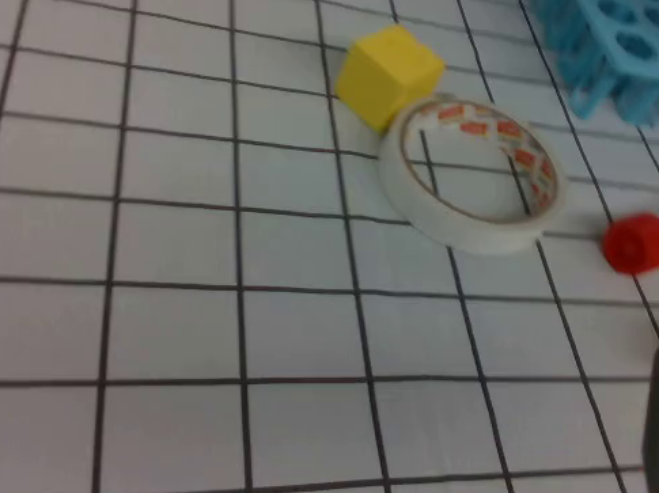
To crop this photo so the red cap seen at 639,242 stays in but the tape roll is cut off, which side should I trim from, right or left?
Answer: left
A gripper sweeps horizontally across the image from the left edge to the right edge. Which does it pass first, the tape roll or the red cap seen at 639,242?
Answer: the tape roll
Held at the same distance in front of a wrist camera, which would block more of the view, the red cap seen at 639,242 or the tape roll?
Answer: the tape roll
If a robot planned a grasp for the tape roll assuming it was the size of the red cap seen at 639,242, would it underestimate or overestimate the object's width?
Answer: underestimate
